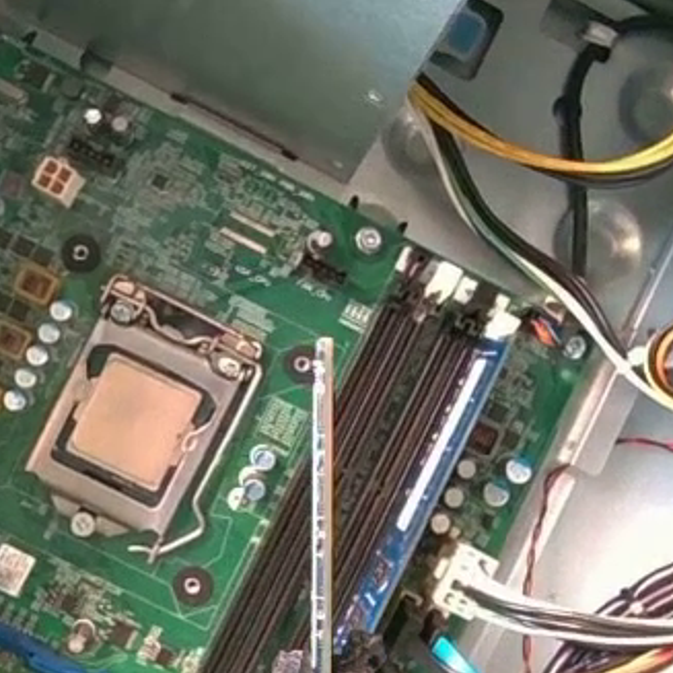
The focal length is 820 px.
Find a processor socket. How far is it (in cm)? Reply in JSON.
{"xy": [140, 418], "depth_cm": 24.3}
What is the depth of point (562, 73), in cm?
27.0
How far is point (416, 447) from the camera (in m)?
0.246
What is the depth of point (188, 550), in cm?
24.9
